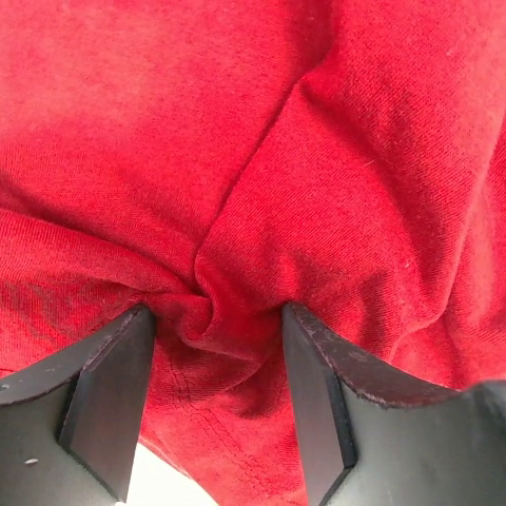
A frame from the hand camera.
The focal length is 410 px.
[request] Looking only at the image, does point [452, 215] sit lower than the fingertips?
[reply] no
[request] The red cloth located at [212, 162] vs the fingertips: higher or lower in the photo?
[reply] higher
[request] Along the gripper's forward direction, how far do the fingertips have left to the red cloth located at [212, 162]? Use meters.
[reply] 0.018 meters
